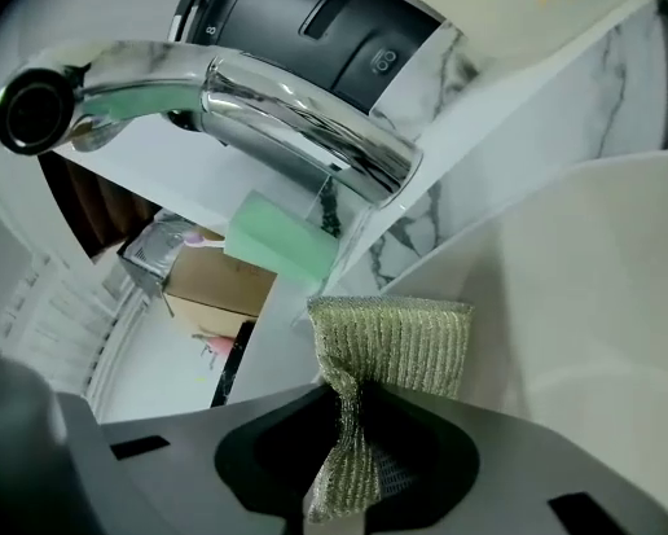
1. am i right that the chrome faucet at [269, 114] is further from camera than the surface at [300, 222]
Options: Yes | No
No
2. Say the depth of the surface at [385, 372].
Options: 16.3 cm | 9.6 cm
9.6 cm
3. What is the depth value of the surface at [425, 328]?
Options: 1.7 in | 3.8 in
3.8 in
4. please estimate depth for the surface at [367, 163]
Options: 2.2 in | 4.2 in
4.2 in
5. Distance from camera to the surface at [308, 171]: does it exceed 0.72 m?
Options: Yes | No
No
